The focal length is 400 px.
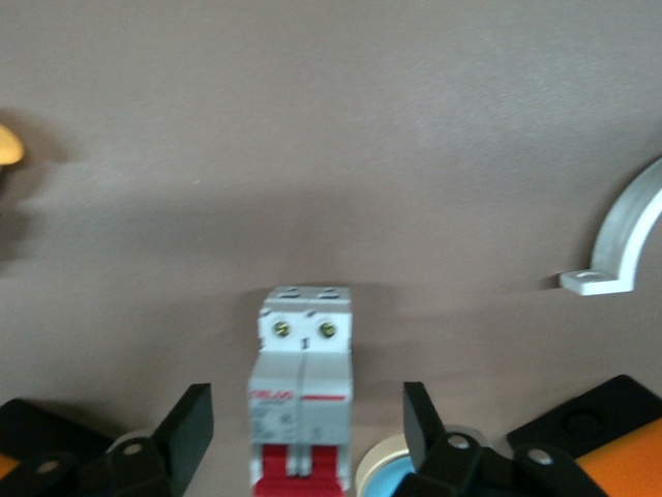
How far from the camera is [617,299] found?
0.195m

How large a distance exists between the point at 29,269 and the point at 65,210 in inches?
1.48

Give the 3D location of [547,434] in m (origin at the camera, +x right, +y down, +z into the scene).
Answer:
(0.107, 0.092, 0.199)

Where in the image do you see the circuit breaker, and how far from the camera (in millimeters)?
[302,404], 138 millimeters

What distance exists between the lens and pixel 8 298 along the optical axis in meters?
0.203

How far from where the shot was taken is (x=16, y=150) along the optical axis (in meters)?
0.175

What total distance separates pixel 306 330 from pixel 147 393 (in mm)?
114

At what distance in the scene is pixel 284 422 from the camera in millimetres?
139

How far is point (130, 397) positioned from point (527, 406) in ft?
0.689

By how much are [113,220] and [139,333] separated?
5.9 cm

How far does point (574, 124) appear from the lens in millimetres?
179

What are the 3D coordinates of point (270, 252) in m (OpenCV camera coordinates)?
(-0.031, 0.001, 0.194)

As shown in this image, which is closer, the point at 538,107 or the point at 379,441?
the point at 538,107

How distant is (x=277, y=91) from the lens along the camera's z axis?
17.9 cm

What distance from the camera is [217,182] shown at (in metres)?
0.188

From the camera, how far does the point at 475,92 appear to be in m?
0.177
